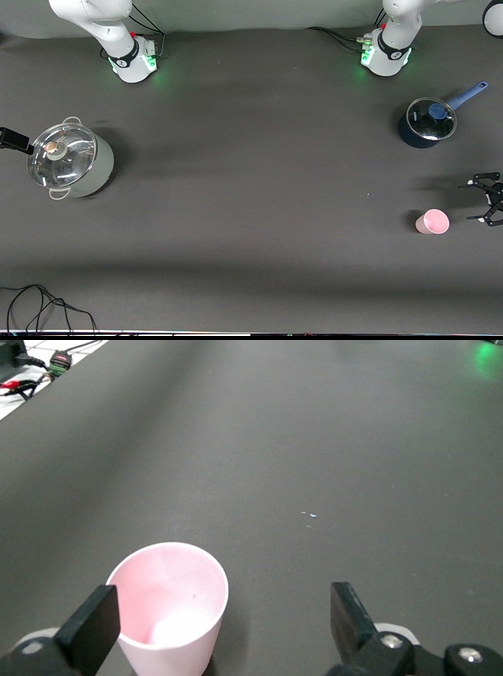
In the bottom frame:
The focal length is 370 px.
Q1. Is the cup seen at <170, 614> left or right of the gripper, and by how much?
(A) right: 5.3 cm
(B) left: 5.3 cm
A1. B

Q2. How far forward, along the gripper's axis, is the cup seen at <170, 614> from the tips of the jaws?
(A) 18.7 cm
(B) 28.7 cm
(C) 12.2 cm
(D) 44.1 cm
A2. C

Q3. In the tool frame, what's the up-or-down component of the offset to the cup seen at <170, 614> from the tool axis?
(A) down: 6.3 cm
(B) up: 6.3 cm
A3. A

